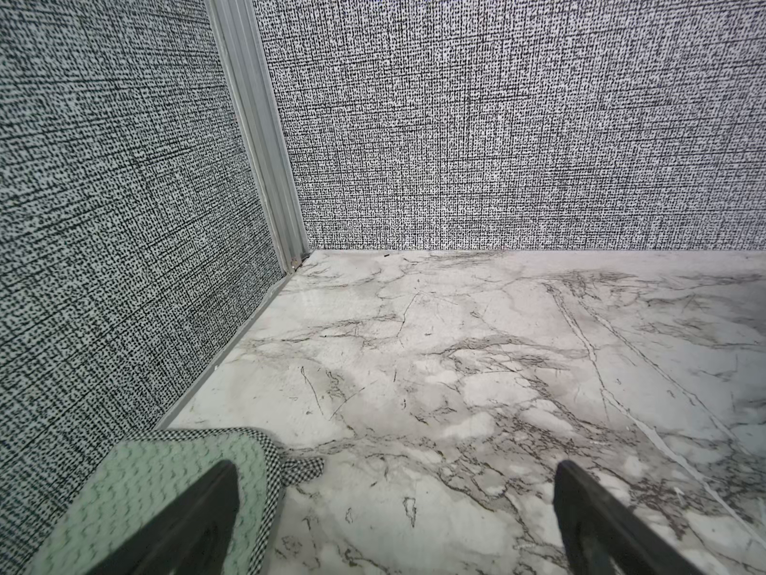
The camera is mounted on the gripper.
Query: Give me the range from the camera to the green cloth at <158, 477>. Give it in millimetres. No need to be exact.
Result: ~206 mm.
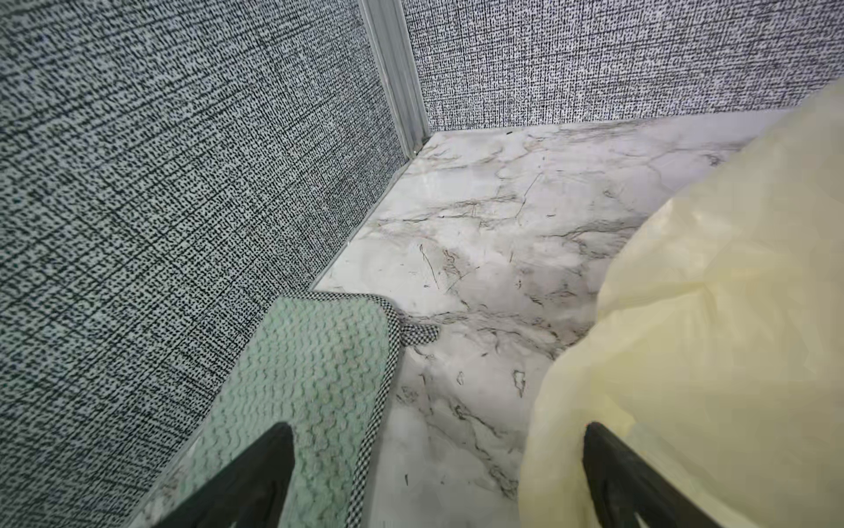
Query: Give me the range from the camera to the green cloth at <319, 366>. Give it in millimetres. No need to be exact.
Result: ~203 mm.
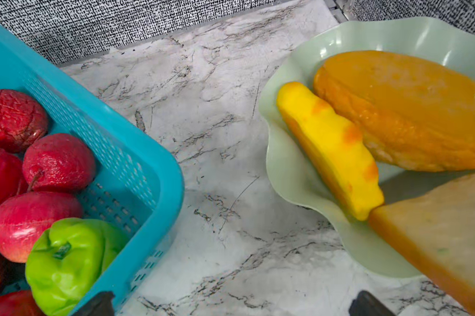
Query: Give me the range from the camera to the pale green plate at <285, 185>. Give it in millimetres. No need to be exact.
Result: ~192 mm.
